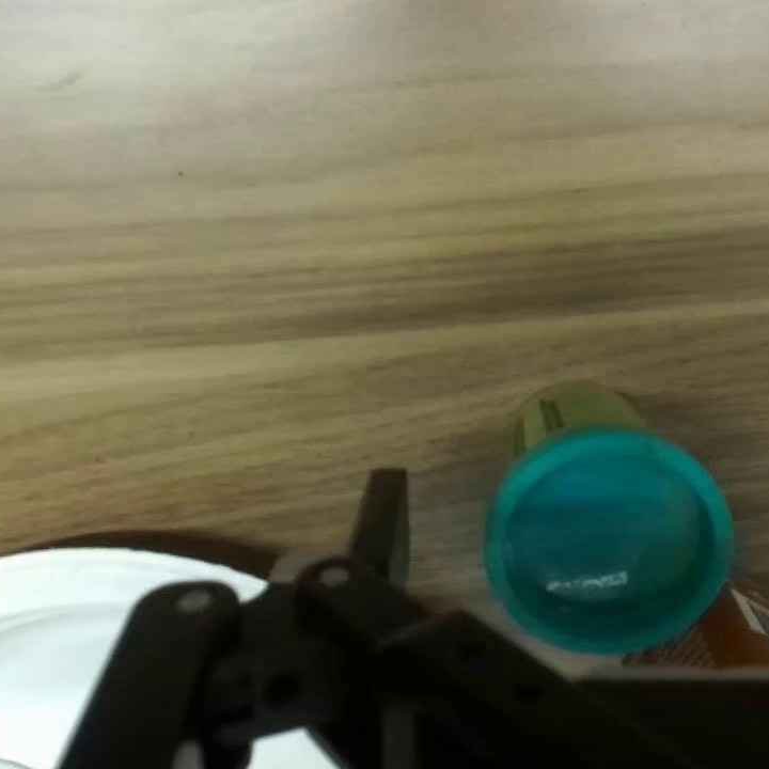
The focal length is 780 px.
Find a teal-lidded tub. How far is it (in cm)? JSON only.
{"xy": [608, 538], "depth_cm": 16.5}
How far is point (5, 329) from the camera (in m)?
0.203
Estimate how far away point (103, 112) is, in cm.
18.7
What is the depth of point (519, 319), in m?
0.201
